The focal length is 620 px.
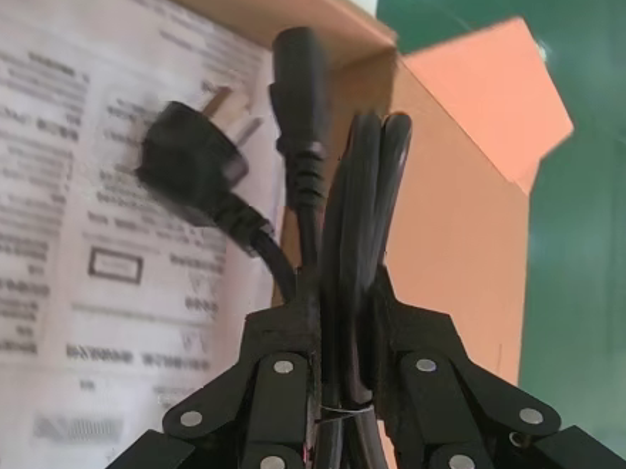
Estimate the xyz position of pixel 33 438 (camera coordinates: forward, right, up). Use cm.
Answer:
(17.8, -8.3, -6.0)

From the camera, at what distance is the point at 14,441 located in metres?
0.17

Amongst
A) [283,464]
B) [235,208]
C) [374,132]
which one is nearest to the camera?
[283,464]

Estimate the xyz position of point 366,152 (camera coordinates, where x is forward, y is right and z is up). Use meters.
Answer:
(0.145, 0.012, 0.019)

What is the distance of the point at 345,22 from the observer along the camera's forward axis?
0.816 ft

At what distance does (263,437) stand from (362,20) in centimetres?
20.0

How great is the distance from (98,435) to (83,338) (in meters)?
0.03

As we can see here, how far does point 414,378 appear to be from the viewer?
0.344ft

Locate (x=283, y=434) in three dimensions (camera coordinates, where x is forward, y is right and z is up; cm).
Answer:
(8.9, -0.4, -2.9)

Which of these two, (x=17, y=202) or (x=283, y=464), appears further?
(x=17, y=202)

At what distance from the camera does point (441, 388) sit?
4.00 inches

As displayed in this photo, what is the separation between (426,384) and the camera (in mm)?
103

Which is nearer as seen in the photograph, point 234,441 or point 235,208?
point 234,441

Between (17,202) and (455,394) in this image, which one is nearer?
(455,394)

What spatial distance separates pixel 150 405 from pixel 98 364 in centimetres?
2.4

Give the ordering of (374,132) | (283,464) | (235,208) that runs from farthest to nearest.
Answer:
(235,208) → (374,132) → (283,464)

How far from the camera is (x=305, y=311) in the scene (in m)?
0.13

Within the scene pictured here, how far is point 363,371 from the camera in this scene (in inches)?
5.35

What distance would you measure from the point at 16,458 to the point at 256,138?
14.1 cm

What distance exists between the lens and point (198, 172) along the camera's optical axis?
0.20 m

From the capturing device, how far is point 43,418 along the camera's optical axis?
0.18m

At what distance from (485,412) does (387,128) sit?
0.08m

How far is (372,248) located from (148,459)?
73mm
